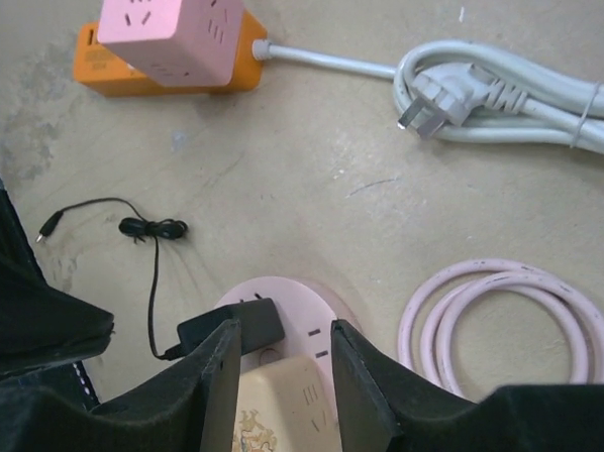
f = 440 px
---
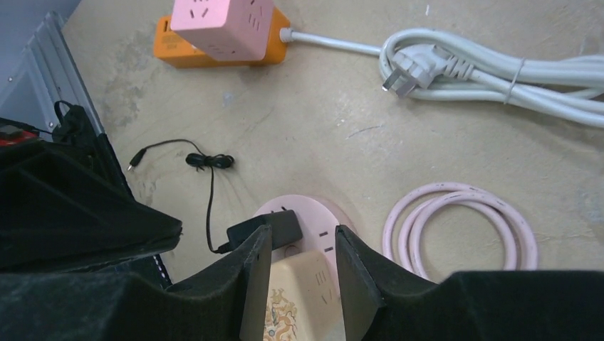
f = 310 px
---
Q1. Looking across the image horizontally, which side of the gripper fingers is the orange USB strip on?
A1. left

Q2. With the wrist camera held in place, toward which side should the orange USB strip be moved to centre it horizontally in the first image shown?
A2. right

